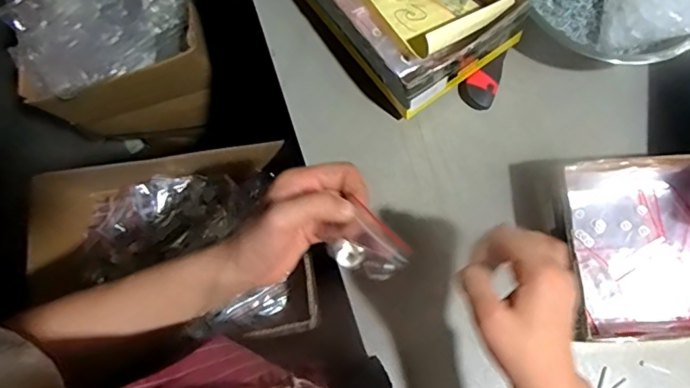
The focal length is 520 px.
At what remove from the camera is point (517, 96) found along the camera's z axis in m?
0.591

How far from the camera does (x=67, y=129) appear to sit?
4.812 feet

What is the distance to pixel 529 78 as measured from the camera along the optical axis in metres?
0.594

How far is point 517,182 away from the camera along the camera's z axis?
576 mm

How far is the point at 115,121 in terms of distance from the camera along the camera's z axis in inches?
41.95

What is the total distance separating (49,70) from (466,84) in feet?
2.390

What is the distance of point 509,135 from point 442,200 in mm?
113

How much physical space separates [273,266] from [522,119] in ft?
1.149

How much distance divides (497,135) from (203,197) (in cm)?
39.3

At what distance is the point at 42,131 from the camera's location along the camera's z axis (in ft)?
4.758

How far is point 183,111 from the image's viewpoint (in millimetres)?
1072

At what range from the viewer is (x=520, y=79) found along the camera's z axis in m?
0.594

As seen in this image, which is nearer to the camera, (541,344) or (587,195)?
(541,344)

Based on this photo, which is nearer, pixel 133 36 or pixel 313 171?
pixel 313 171

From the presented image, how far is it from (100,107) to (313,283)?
61.9 cm

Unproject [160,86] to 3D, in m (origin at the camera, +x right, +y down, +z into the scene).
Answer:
(-0.328, -0.193, 0.965)

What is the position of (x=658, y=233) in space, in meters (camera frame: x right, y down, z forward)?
(0.332, 0.042, 0.515)

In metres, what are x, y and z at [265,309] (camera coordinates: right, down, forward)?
(-0.096, 0.142, 0.655)

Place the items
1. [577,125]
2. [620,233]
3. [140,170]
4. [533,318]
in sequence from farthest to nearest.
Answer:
[140,170] → [577,125] → [620,233] → [533,318]

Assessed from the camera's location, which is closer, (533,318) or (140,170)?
(533,318)

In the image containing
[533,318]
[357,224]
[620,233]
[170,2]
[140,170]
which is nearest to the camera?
[533,318]

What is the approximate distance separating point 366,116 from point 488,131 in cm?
14.3

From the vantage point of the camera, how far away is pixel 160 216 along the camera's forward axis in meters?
0.699
